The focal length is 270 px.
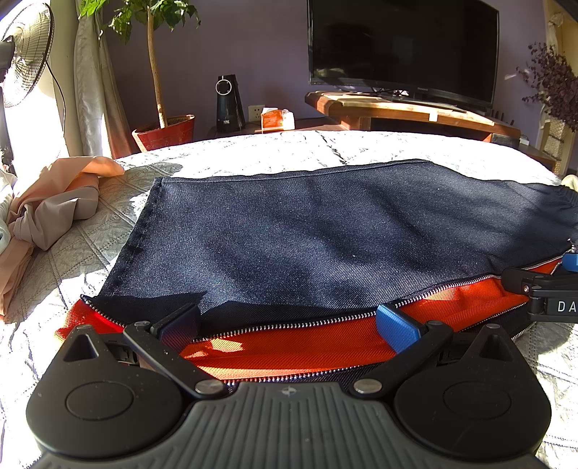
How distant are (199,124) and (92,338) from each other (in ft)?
4.237

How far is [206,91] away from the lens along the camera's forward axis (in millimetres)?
1084

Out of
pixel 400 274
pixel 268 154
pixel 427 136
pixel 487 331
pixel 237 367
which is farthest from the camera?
pixel 427 136

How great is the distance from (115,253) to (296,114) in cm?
119.8

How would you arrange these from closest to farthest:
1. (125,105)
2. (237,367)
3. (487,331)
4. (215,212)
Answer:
1. (487,331)
2. (237,367)
3. (215,212)
4. (125,105)

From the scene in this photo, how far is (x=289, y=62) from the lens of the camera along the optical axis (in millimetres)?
1063

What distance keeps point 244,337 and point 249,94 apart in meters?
1.260

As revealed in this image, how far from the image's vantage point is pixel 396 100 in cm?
96.4

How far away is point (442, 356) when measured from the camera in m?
0.079

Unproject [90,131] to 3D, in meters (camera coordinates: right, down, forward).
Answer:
(-0.764, -0.437, 0.765)

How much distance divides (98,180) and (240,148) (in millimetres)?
240

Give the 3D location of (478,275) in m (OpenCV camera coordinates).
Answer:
(0.138, 0.023, 0.158)

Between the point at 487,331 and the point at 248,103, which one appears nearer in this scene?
the point at 487,331

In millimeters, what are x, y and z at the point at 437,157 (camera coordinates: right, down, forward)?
(258, -150, 394)

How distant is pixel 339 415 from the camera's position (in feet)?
0.154

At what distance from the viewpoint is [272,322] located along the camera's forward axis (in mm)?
143

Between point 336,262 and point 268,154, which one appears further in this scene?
point 268,154

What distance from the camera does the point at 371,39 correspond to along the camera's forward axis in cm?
81.0

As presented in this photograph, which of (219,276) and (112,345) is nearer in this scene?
(112,345)

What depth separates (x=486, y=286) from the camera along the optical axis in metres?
0.154

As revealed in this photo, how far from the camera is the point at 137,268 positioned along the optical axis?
0.611ft

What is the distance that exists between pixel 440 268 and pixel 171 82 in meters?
1.338

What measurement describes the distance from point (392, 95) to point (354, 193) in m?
1.101
